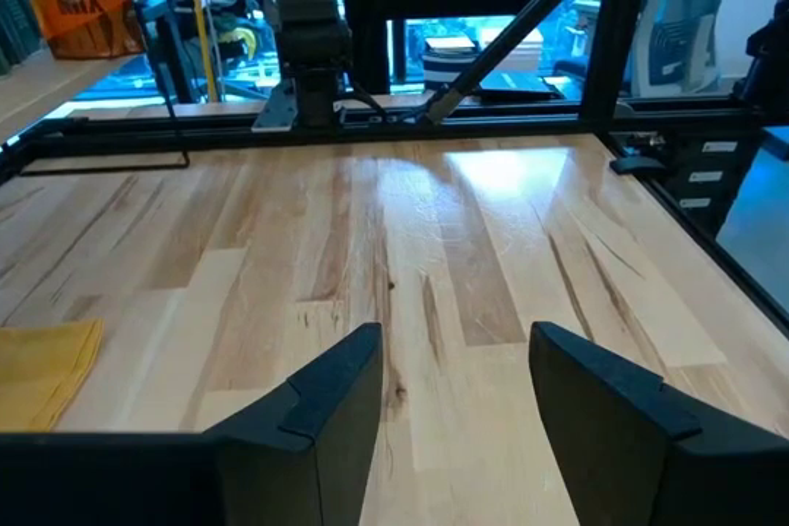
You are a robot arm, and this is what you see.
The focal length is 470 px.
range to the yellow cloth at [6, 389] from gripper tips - 33.6 centimetres
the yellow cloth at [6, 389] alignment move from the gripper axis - left 26.8 centimetres, then down 12.2 centimetres
